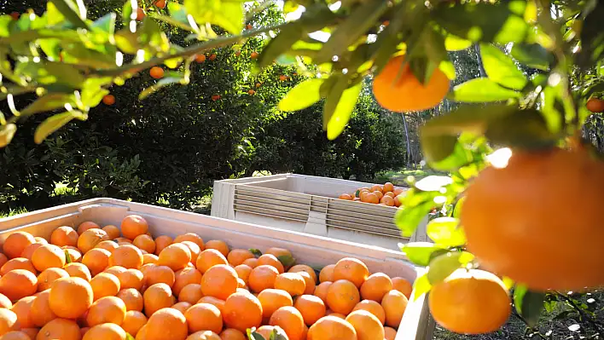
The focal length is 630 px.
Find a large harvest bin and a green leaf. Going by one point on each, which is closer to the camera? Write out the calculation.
Large harvest bin: at (309, 208), depth ≈ 298.6 cm
Green leaf: at (482, 91), depth ≈ 59.3 cm
Comparison: 59.3 < 298.6
Answer: green leaf
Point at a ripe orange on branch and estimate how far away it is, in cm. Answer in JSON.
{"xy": [408, 88], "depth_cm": 60.0}
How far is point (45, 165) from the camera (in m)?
4.139
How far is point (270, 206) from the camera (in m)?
3.122
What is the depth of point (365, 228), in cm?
278.9
